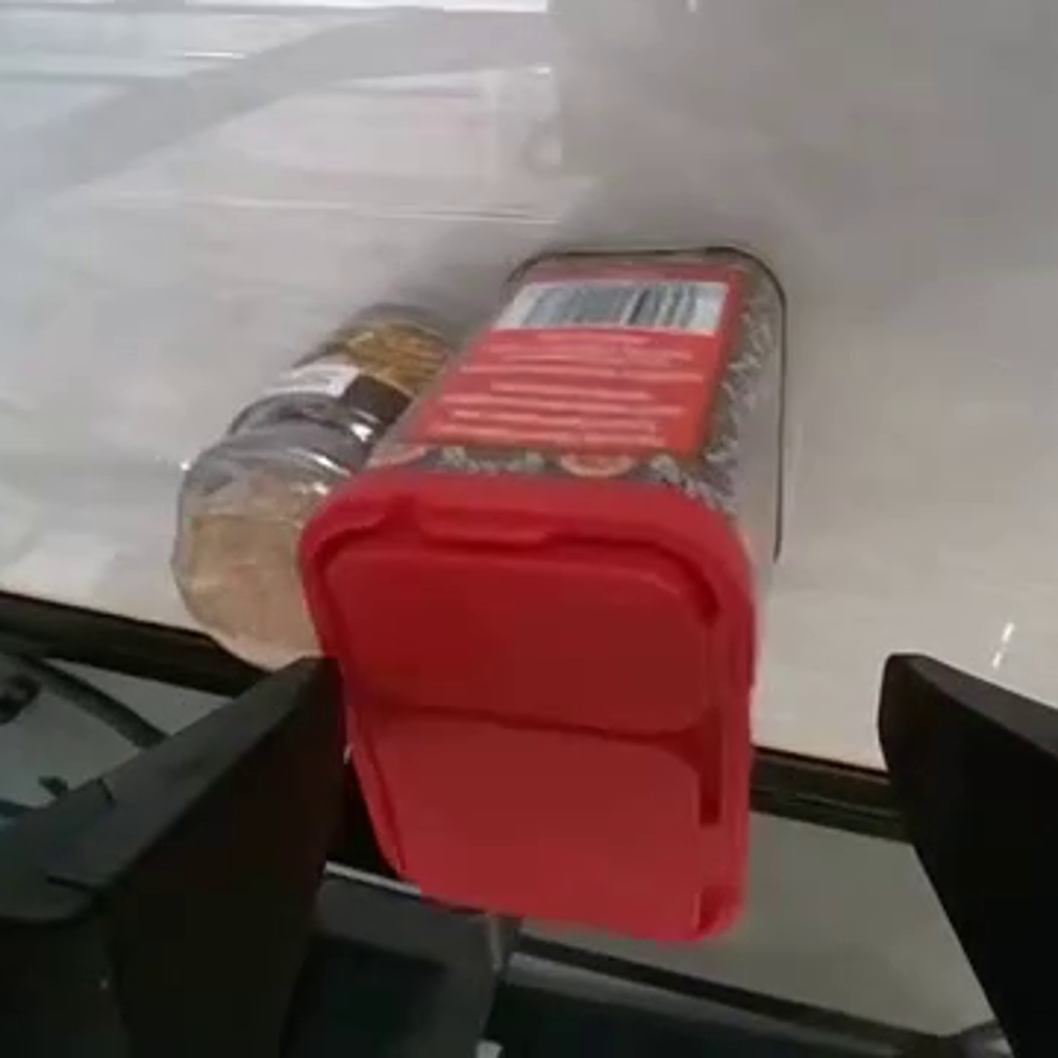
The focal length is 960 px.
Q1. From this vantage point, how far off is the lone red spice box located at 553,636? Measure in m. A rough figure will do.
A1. 0.10 meters

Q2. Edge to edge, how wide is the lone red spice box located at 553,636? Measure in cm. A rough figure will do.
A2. 5 centimeters

